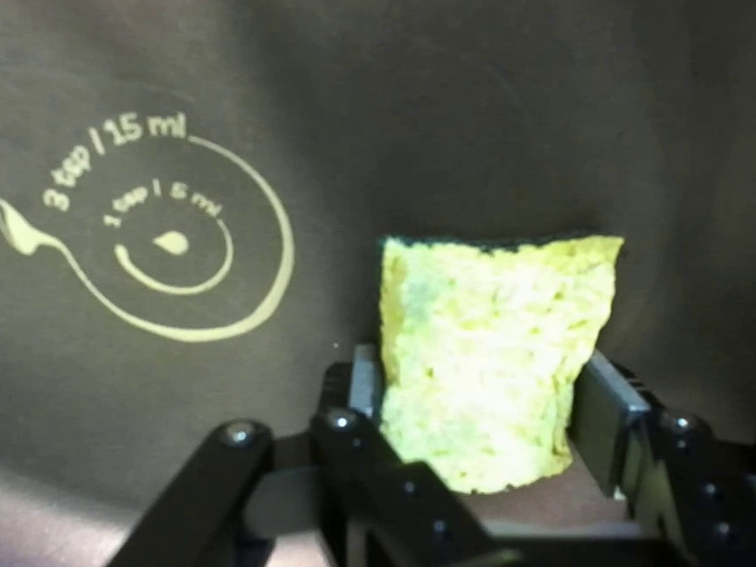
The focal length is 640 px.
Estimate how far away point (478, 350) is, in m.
0.140
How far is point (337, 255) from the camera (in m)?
0.152
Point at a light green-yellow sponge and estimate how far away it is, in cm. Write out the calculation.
Position in the image: (494, 314)
Edges: (384, 366), (583, 364)
Size in the image = √((583 - 384)² + (366 - 364)²) = 199 px
True size ≈ 4.7 cm
Depth = focal length · true size / size in the image = 640 · 4.7 / 199 = 15.1 cm
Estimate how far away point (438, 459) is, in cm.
14.8
